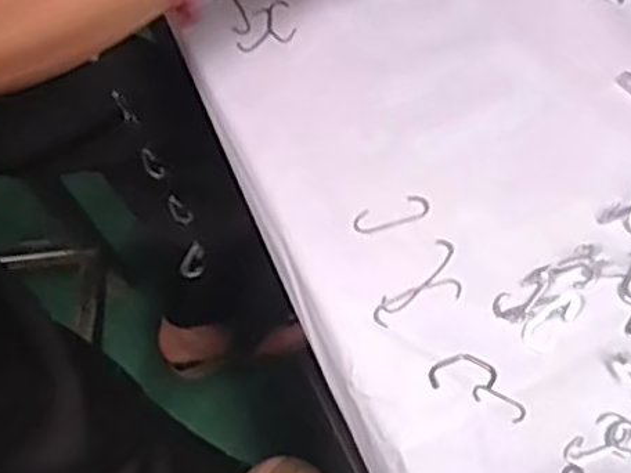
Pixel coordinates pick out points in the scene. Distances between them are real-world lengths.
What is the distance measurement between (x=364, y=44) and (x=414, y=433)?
259 mm

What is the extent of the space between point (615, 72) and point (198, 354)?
0.794m

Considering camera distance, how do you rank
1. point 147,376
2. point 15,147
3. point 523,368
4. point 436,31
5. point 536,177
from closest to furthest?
point 523,368 < point 536,177 < point 436,31 < point 15,147 < point 147,376

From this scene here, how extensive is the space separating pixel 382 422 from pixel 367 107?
0.201 meters

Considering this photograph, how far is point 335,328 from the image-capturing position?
45.4 centimetres

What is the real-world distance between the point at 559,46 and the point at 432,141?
0.359ft

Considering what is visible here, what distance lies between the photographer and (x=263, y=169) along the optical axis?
51.1 centimetres

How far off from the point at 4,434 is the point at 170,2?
45.1 cm

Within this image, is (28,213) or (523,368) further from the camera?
(28,213)

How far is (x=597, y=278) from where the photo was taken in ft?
1.467

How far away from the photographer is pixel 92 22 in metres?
0.459

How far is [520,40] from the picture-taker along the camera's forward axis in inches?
21.18

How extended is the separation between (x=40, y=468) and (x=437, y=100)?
1.688 feet

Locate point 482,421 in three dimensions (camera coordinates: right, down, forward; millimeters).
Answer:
(85, 94, 416)

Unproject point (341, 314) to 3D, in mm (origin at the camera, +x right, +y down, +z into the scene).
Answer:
(14, 43, 457)

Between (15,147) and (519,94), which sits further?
(15,147)

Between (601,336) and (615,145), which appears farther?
(615,145)

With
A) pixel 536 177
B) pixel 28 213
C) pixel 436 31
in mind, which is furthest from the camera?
pixel 28 213

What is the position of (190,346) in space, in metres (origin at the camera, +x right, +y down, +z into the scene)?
(-0.171, 0.152, 1.173)

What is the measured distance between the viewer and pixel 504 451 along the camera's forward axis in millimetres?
407

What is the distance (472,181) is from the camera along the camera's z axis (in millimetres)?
489

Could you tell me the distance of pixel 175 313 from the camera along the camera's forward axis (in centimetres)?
116.3

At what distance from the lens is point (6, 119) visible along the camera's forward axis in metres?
0.717
